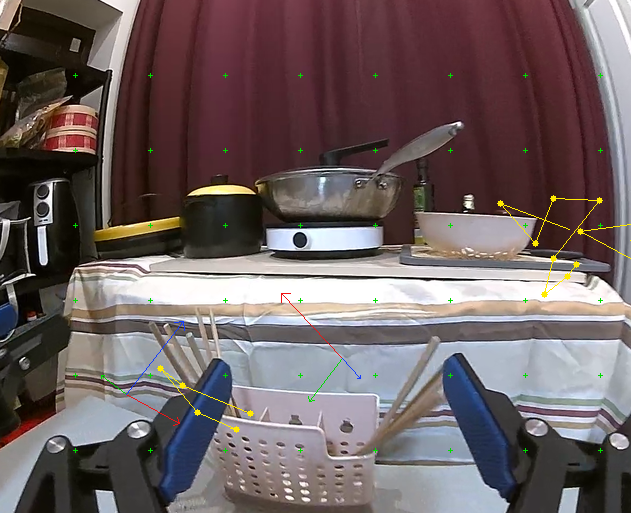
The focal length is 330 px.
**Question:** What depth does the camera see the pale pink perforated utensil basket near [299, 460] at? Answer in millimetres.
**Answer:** 273 mm

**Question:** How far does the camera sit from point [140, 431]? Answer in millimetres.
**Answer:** 75 mm

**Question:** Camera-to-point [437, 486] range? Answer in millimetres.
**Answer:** 310 mm

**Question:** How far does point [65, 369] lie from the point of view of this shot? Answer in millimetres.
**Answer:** 631 mm

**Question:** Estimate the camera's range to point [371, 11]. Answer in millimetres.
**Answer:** 848 mm

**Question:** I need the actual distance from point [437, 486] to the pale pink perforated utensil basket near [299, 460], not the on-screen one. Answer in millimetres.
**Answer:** 194 mm

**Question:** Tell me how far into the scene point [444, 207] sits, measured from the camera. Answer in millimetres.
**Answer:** 909 mm

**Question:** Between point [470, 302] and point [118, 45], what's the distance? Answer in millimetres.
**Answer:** 1554 mm

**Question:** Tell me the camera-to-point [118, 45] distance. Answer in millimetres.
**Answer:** 968 mm

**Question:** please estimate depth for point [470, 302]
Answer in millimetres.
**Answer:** 418 mm

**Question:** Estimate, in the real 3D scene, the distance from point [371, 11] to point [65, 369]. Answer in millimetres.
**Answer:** 1417 mm

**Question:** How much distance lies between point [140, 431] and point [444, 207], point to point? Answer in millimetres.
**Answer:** 964 mm

